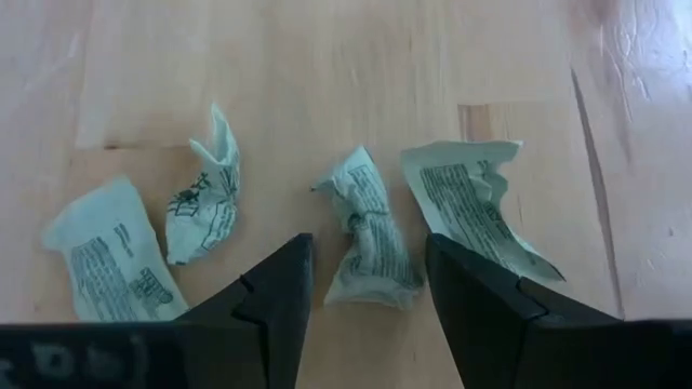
Question: In the tool frame, what is the left/right and up/down move toward the pale green-and-white packet at pixel (378, 277) in cm? Format: JSON Use signs: + is right and down.
Answer: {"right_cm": -0.1, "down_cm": 0.4}

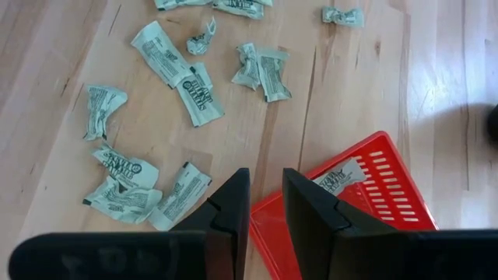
Question: In the tool frame, what is the left/right and up/down move toward the small red slotted plastic basket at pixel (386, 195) in cm? Format: JSON Count right and down as positive.
Answer: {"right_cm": 12.7, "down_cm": 8.5}

